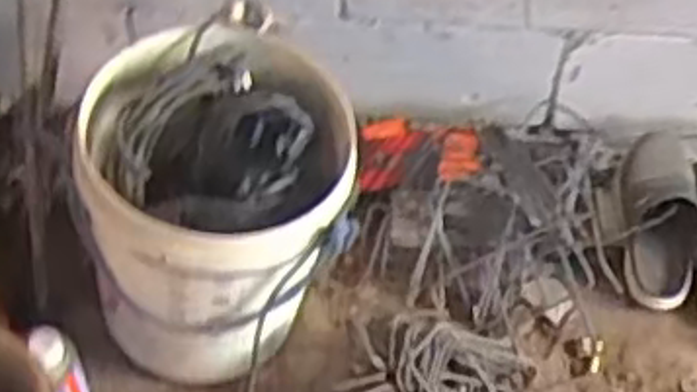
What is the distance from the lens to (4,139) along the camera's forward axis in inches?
67.55

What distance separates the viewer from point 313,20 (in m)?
1.532

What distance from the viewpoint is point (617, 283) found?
154.5cm

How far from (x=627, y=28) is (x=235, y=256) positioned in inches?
26.58

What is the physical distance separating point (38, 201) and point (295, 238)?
0.428 m

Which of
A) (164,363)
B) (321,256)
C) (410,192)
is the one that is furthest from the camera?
(410,192)

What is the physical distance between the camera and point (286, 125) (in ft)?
4.204

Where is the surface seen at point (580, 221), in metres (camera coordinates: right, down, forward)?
(0.313, 0.035, 1.533)

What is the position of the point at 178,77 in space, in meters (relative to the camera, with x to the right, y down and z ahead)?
(-0.194, -0.136, 1.274)

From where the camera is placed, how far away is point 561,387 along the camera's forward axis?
1447 millimetres

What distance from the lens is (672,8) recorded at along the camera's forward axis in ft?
4.970

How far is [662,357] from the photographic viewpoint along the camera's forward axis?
150.0 cm

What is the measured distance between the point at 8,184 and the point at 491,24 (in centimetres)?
75.3

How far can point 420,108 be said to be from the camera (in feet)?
5.482

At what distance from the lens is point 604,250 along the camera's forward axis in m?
1.545

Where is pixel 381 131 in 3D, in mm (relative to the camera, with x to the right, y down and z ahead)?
(49, -96, 1684)

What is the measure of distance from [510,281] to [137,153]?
566mm

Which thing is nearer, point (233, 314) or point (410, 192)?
point (233, 314)

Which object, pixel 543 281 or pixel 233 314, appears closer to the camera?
pixel 233 314

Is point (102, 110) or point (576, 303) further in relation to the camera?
point (576, 303)

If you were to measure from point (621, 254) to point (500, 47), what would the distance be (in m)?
0.329

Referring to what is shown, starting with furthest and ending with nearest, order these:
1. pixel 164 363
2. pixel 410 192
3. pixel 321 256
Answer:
1. pixel 410 192
2. pixel 164 363
3. pixel 321 256

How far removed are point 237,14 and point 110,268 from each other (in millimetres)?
343
